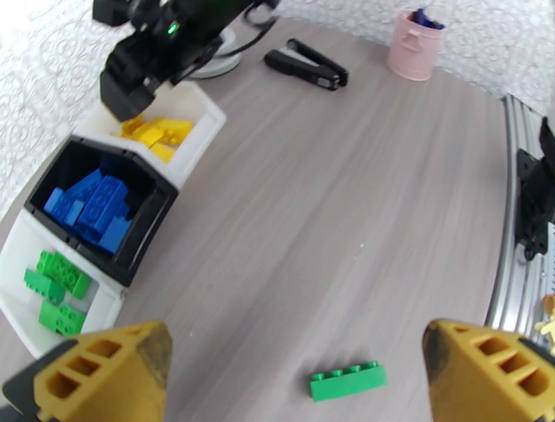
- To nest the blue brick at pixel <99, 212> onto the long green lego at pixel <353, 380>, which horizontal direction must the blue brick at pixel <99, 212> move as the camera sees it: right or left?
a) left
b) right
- b
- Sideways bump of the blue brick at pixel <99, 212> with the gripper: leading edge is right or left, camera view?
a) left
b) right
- a
